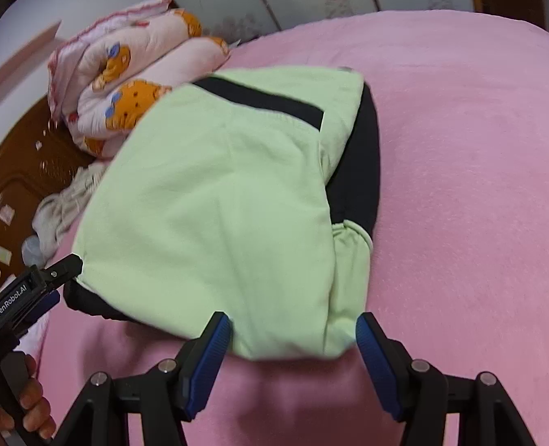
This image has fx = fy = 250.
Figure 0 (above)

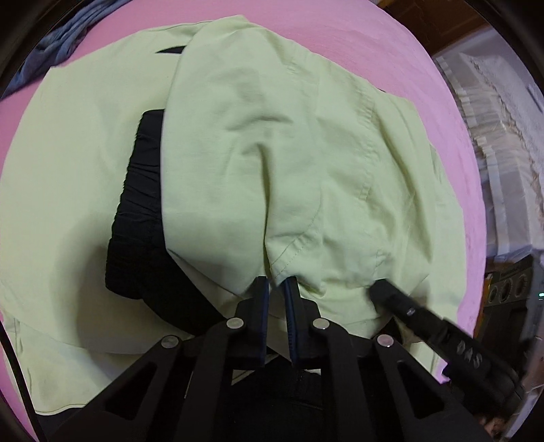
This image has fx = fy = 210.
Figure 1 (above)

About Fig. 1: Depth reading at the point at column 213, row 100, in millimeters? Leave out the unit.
111
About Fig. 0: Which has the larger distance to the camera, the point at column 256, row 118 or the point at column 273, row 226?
point at column 256, row 118
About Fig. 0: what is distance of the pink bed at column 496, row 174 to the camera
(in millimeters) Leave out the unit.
163
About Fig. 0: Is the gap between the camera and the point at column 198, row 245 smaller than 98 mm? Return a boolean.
false
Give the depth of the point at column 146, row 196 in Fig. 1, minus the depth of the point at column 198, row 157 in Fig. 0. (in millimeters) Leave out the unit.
-59
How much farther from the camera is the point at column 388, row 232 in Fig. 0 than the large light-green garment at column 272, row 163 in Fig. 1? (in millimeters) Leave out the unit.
67
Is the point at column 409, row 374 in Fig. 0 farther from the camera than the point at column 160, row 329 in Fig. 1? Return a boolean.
false
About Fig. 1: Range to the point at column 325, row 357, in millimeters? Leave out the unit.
62
